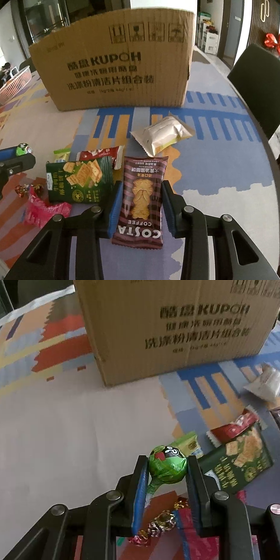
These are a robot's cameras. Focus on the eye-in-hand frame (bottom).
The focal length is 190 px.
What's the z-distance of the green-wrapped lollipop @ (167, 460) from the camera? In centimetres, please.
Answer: Approx. 10.7 cm
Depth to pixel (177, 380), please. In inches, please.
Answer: Approx. 8.7 in
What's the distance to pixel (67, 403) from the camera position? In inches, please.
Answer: Approx. 8.7 in
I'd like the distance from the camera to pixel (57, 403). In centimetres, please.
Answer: Approx. 22.3 cm
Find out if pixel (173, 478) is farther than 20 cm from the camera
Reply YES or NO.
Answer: NO
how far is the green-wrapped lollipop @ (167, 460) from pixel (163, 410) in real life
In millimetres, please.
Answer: Approx. 103 mm
